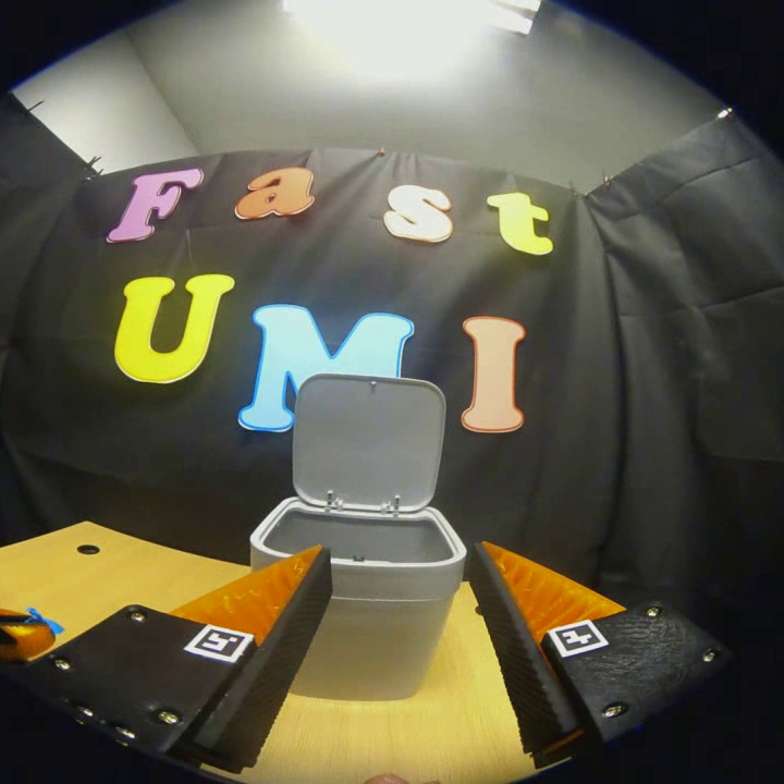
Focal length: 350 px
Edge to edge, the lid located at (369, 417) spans 0.19 m.
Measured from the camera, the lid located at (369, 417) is 0.43 m away.
